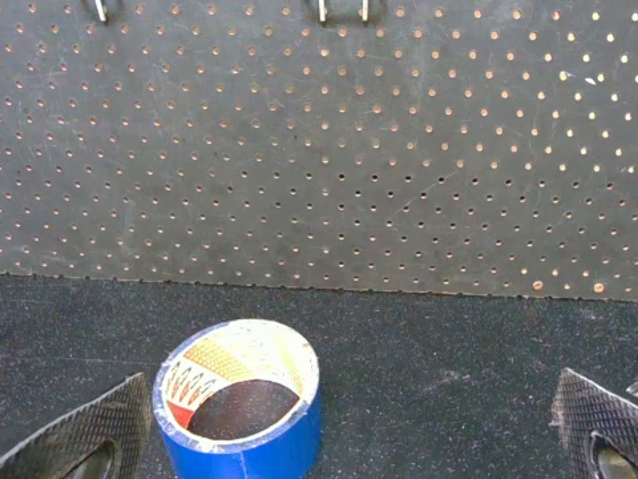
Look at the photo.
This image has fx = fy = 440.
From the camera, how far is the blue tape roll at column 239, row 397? approximately 28.8cm
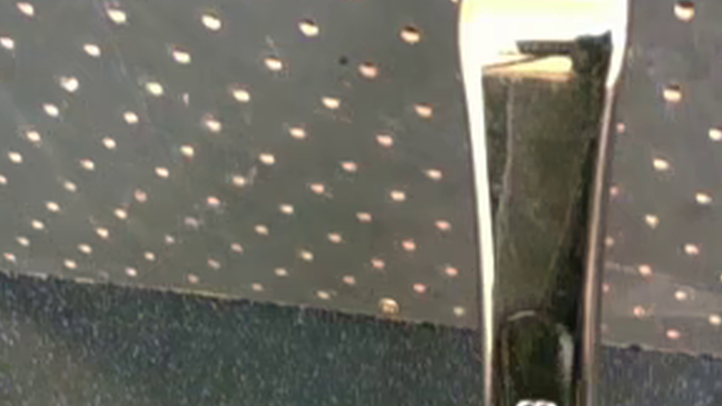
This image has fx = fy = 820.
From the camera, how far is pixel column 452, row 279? approximately 28.4cm
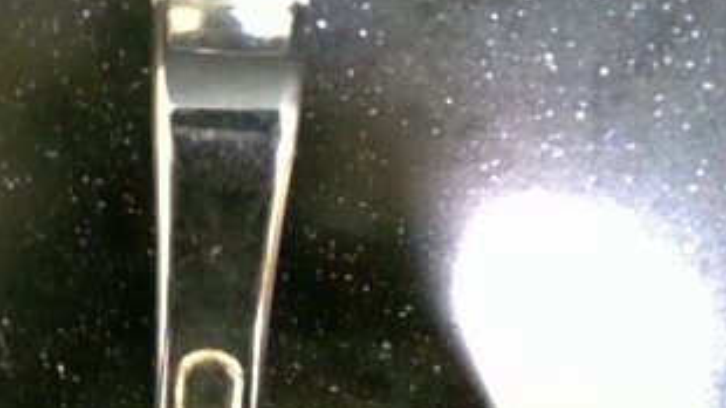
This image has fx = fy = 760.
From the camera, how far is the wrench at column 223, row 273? approximately 8.4cm
